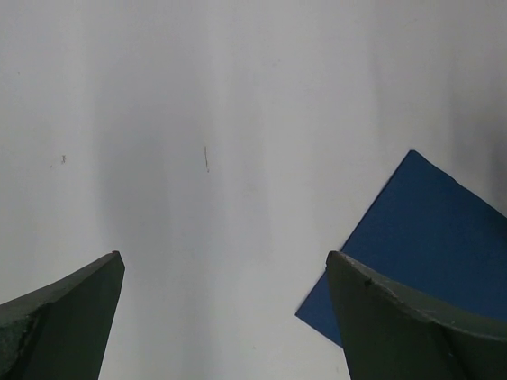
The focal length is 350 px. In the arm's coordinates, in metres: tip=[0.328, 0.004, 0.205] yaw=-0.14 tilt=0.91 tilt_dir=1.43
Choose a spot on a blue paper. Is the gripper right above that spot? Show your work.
Blue paper: at (427, 234)
Where the gripper would land: (227, 241)
Gap right in the image ≈ 0.197 m
Gap up in the image ≈ 0.006 m
Image right, in the arm's axes = (cos(yaw), sin(yaw)) = (cos(-0.14), sin(-0.14)) = (0.990, -0.140)
Image up, in the arm's axes = (-sin(yaw), cos(yaw)) = (0.140, 0.990)
Move = gap right × image right + gap up × image up = 0.197 × (0.990, -0.140) + 0.006 × (0.140, 0.990) = (0.196, -0.022) m
Target = tip + move = (0.328, 0.004) + (0.196, -0.022) = (0.524, -0.018) m
Length of the move = √(0.196² + (-0.022)²) = 0.197 m
Lined up (within 0.02 m)? 0.197 ≥ 0.02, so no
